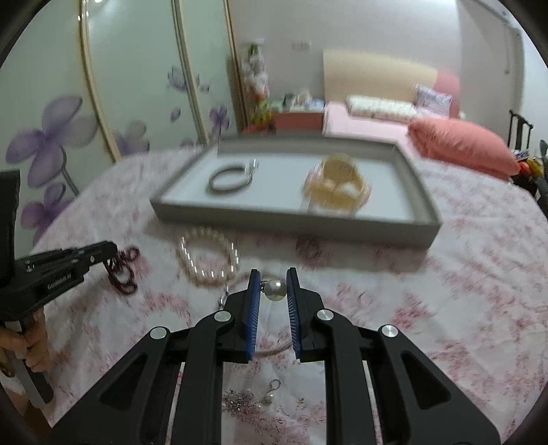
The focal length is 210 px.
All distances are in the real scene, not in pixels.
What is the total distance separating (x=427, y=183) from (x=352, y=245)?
192mm

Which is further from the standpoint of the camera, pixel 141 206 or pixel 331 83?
pixel 331 83

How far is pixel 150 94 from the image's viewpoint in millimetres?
907

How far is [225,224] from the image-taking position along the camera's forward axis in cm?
21.9

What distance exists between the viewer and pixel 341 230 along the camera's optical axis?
184 millimetres

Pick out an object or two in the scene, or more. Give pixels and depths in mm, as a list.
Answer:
- grey tray [295,219]: 189 mm
- pearl earring [276,290]: 118 mm

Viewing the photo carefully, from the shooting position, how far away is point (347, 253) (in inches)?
7.35

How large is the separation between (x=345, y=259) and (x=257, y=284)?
0.345ft

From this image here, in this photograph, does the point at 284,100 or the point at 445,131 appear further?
the point at 284,100

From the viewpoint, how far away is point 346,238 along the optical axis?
7.53 inches

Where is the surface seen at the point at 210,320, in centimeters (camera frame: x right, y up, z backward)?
(-2.3, -3.6, -7.0)

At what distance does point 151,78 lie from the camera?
86.7 centimetres

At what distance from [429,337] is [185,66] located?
1.710 m

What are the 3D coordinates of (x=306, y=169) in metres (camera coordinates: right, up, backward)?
(0.048, 0.079, -0.305)

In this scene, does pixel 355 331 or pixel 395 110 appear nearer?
pixel 355 331

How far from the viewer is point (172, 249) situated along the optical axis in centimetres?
21.2

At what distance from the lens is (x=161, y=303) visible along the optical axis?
16.3 centimetres

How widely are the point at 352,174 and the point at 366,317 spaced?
0.534ft
